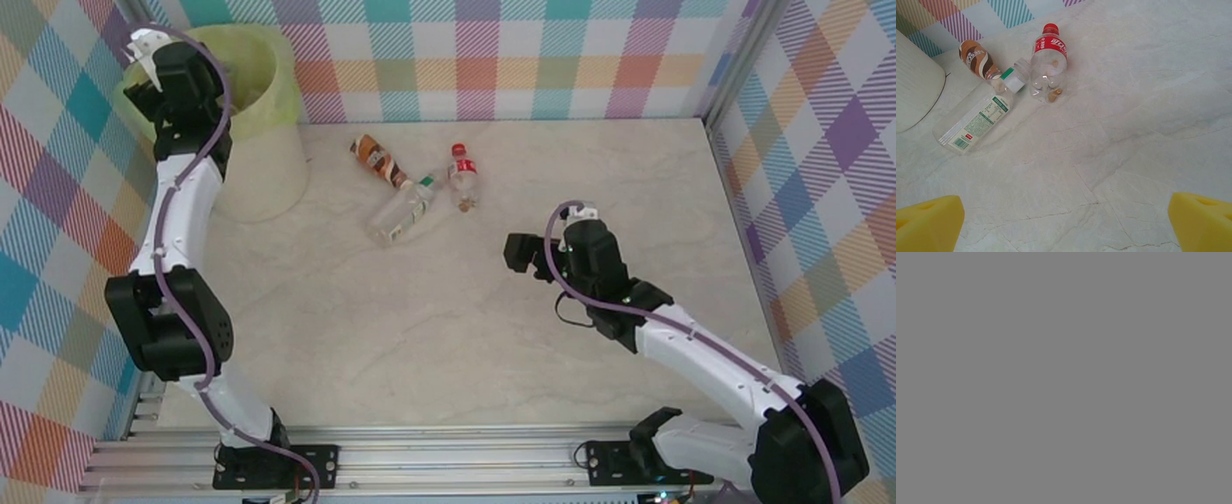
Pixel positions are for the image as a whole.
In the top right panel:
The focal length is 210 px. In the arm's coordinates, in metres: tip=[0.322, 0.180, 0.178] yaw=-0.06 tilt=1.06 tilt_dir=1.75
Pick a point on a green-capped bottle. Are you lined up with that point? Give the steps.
Green-capped bottle: at (980, 118)
Going straight down, the gripper lands at: (1125, 231)
Error right in the picture ≈ -0.201 m
Error up in the picture ≈ 0.174 m
Picture right, in the arm's axes = (cos(yaw), sin(yaw)) = (cos(-0.06), sin(-0.06)) = (0.998, -0.060)
Picture up, in the arm's axes = (-sin(yaw), cos(yaw)) = (0.060, 0.998)
Move = error right * picture right + error up * picture up = -0.201 * (0.998, -0.060) + 0.174 * (0.060, 0.998) = (-0.190, 0.186) m
New position = tip + move = (0.322, 0.180) + (-0.190, 0.186) = (0.132, 0.366) m
Length of the move = sqrt((-0.190)^2 + 0.186^2) = 0.266 m
Lined up (within 0.02 m)? 0.266 >= 0.02, so no
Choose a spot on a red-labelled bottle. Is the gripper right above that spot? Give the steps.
Red-labelled bottle: at (1049, 58)
Going straight down, the gripper lands at: (1125, 231)
Error right in the picture ≈ -0.068 m
Error up in the picture ≈ 0.243 m
Picture right, in the arm's axes = (cos(yaw), sin(yaw)) = (cos(-0.06), sin(-0.06)) = (0.998, -0.060)
Picture up, in the arm's axes = (-sin(yaw), cos(yaw)) = (0.060, 0.998)
Move = error right * picture right + error up * picture up = -0.068 * (0.998, -0.060) + 0.243 * (0.060, 0.998) = (-0.053, 0.247) m
New position = tip + move = (0.322, 0.180) + (-0.053, 0.247) = (0.269, 0.427) m
Length of the move = sqrt((-0.053)^2 + 0.247^2) = 0.253 m
Lined up (within 0.02 m)? 0.253 >= 0.02, so no
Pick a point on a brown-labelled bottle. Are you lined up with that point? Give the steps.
Brown-labelled bottle: at (977, 58)
Going straight down, the gripper lands at: (1125, 231)
Error right in the picture ≈ -0.236 m
Error up in the picture ≈ 0.325 m
Picture right, in the arm's axes = (cos(yaw), sin(yaw)) = (cos(-0.06), sin(-0.06)) = (0.998, -0.060)
Picture up, in the arm's axes = (-sin(yaw), cos(yaw)) = (0.060, 0.998)
Move = error right * picture right + error up * picture up = -0.236 * (0.998, -0.060) + 0.325 * (0.060, 0.998) = (-0.216, 0.339) m
New position = tip + move = (0.322, 0.180) + (-0.216, 0.339) = (0.106, 0.519) m
Length of the move = sqrt((-0.216)^2 + 0.339^2) = 0.402 m
Lined up (within 0.02 m)? 0.402 >= 0.02, so no
